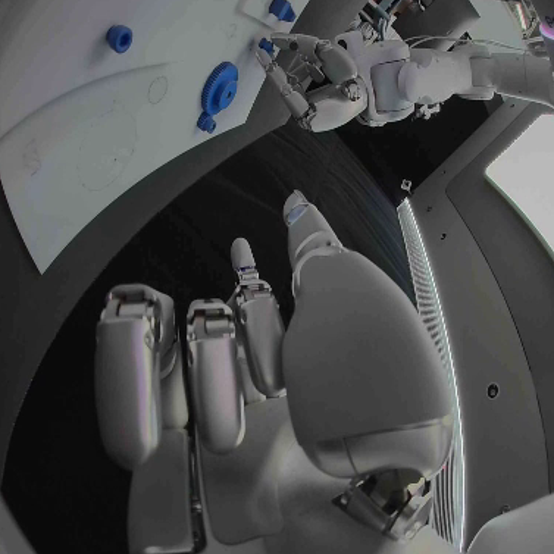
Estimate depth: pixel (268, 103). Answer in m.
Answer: Approximately 0.439 m.
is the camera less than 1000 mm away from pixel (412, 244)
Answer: No.
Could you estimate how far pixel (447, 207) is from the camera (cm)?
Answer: Approximately 180.4 cm.
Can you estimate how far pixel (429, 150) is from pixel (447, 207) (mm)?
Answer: Approximately 757 mm.
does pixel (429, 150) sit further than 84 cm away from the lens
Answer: Yes.
